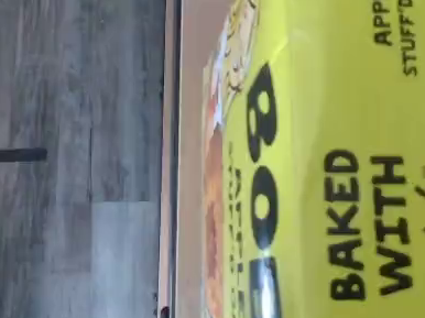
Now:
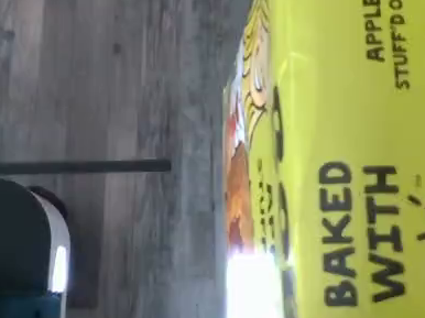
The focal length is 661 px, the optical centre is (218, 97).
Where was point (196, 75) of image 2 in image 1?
[76, 59]
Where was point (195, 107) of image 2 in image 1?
[74, 92]
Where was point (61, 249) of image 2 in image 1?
out of view
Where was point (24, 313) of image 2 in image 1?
out of view
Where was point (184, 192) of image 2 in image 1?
[59, 182]
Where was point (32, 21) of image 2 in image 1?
out of view
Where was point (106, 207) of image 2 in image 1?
out of view
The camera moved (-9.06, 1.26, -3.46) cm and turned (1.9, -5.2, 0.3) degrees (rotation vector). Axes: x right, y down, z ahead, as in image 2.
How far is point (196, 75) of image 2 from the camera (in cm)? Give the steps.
Match in image 1: (76, 59)
Lens distortion: small
Corrected for the turn = (76, 59) rotated by (-1.9, 5.2, -0.3) degrees = (138, 82)
Disparity in x = 138 - 196 = -58 px
Pixels from centre = 138 - 218 = -80 px
Depth = (focal length * move right - pixels from centre * move ahead) / disparity = (661 * (-9.06) - (-80) * (-3.46)) / (-58) = (-5988.66 - 276.8) / (-58) = -6265.46 / (-58) = 108.0 cm
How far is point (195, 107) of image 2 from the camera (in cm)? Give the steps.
Match in image 1: (74, 92)
Lens distortion: small
Corrected for the turn = (74, 92) rotated by (-1.9, 5.2, -0.3) degrees = (136, 114)
Disparity in x = 136 - 195 = -59 px
Pixels from centre = 136 - 218 = -82 px
Depth = (focal length * move right - pixels from centre * move ahead) / disparity = (661 * (-9.06) - (-82) * (-3.46)) / (-59) = (-5988.66 - 283.72) / (-59) = -6272.38 / (-59) = 106.3 cm
